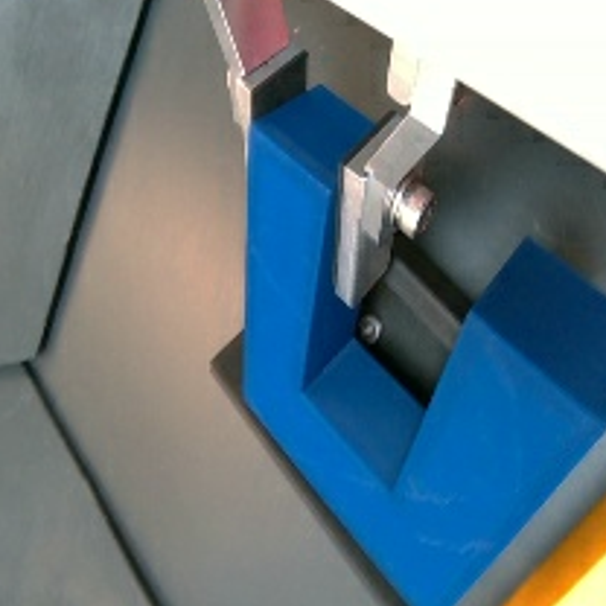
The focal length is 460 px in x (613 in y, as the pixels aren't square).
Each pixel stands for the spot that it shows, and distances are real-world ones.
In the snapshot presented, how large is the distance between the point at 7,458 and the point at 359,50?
30.9 centimetres

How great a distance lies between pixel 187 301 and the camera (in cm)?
26.4

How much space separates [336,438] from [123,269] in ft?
0.626

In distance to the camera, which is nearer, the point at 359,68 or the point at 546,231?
the point at 546,231

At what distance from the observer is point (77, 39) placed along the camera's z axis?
0.262 m

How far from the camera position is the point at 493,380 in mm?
102

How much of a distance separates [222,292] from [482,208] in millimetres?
136

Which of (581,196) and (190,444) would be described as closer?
(581,196)

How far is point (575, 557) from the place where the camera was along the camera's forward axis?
15.5 centimetres

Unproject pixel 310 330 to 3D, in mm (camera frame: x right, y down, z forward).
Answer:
(2, 7, 145)

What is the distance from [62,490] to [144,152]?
183mm

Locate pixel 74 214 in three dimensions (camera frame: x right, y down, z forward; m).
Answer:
(-0.151, -0.044, 0.296)

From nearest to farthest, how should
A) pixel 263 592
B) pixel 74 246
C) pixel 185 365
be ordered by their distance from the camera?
pixel 263 592 < pixel 185 365 < pixel 74 246

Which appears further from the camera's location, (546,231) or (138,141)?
(138,141)

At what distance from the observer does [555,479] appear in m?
0.100

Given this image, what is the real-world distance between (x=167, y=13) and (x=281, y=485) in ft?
0.685

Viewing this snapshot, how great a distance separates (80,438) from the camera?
32.1 cm

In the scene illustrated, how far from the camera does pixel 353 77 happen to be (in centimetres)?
21.0

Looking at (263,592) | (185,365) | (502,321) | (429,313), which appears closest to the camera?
(502,321)

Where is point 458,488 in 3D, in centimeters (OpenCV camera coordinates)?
(4.2, 3.8, 12.2)

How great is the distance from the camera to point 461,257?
0.624 ft

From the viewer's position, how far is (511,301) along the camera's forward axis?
10.4 centimetres

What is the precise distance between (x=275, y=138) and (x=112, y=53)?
19.1 centimetres
